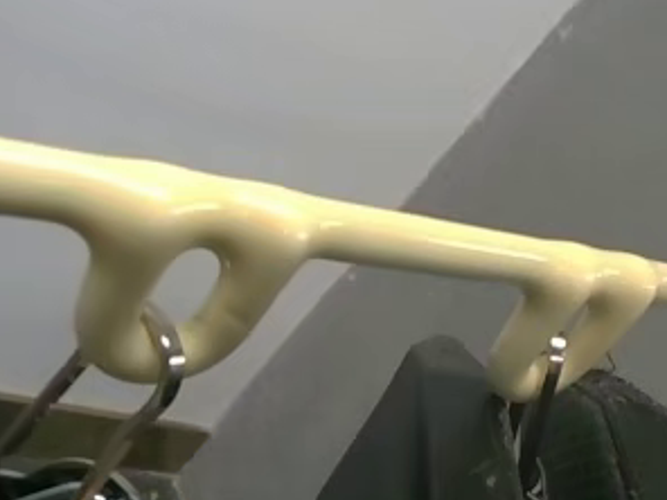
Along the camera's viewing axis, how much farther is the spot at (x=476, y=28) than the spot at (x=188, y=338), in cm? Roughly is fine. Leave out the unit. 80
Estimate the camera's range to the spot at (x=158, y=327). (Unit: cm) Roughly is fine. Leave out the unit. 8
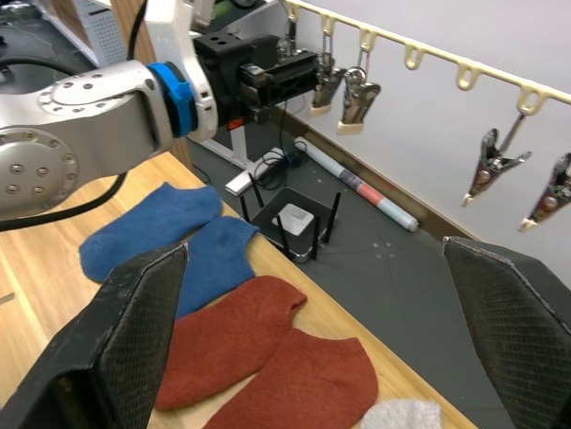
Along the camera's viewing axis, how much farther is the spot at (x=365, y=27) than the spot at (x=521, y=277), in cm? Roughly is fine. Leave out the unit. 16
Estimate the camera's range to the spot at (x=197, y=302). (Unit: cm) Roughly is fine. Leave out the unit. 39
